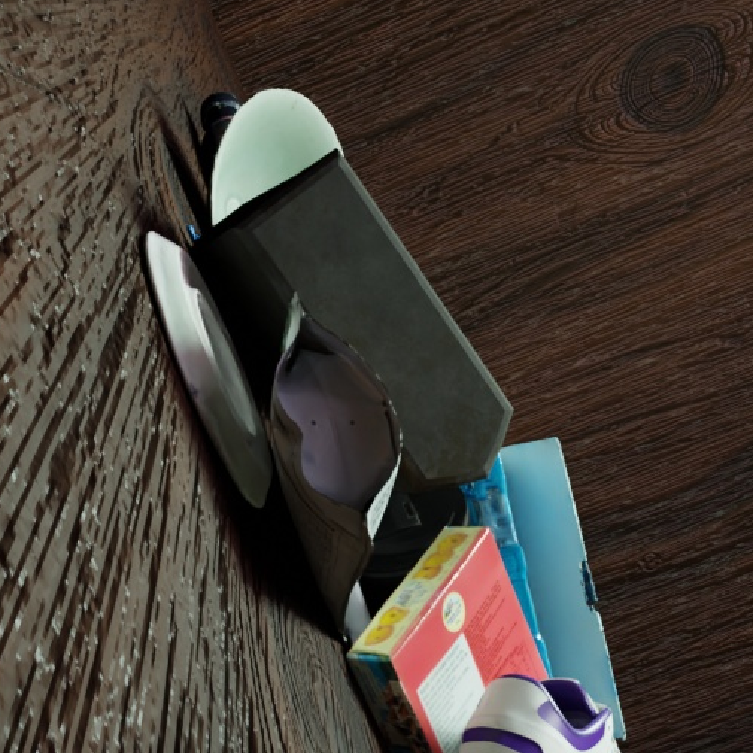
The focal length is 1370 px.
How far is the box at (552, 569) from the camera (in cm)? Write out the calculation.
Opposite edges: (547, 438), (619, 739)
True size ≈ 24.0 cm
Apparent size = sqrt((619 - 547)^2 + (739 - 438)^2) = 309 px
Distance = focal length * true size / apparent size = 1370 * 24.0 / 309 = 106.4 cm
